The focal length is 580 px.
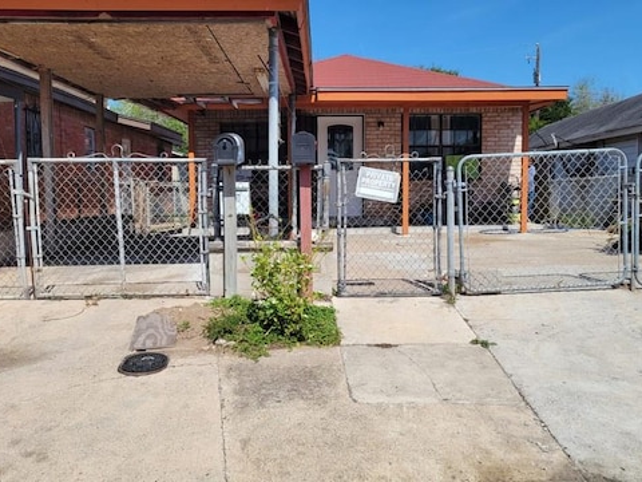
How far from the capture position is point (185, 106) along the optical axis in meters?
12.4

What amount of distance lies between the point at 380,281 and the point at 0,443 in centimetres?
427

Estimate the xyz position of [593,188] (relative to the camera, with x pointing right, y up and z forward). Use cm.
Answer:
(738, 143, 1557)

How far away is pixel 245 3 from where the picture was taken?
5912 millimetres

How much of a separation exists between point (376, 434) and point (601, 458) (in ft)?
3.90

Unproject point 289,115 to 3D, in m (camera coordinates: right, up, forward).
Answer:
(-0.62, 2.48, 11.43)

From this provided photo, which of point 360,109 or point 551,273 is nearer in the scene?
point 551,273

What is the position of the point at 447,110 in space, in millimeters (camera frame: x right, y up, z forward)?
(2779, 2866, 12637)

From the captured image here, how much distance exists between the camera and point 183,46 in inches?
294

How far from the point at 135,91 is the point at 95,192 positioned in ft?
15.1

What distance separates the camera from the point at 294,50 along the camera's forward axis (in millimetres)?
8026

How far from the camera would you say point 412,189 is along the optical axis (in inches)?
505

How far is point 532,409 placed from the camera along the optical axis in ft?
11.9

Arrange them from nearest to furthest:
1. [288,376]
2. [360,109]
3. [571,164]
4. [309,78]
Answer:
[288,376]
[309,78]
[360,109]
[571,164]

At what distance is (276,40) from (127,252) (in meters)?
4.69

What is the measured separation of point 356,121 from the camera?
1270 centimetres

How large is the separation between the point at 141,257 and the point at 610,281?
21.5ft

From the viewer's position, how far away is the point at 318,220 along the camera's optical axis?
6.99m

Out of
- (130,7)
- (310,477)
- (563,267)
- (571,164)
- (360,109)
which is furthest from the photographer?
(571,164)

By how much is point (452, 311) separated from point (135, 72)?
648 cm

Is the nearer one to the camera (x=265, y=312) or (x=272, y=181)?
(x=265, y=312)

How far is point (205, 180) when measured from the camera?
5.91m

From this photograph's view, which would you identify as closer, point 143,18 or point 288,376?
point 288,376
